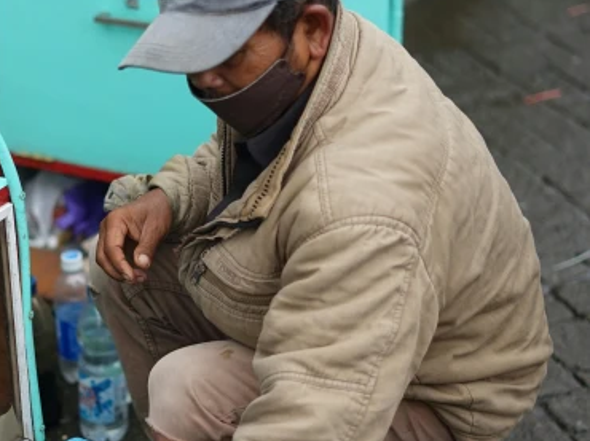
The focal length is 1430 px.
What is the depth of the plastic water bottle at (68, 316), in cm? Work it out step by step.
Endpoints: (76, 248), (63, 378)
Real span ≈ 33.9 cm
Span in the image = √((76 - 63)² + (378 - 248)²) = 131 px
Distance from the camera = focal length · real span / span in the image = 1430 · 33.9 / 131 = 370.1 cm
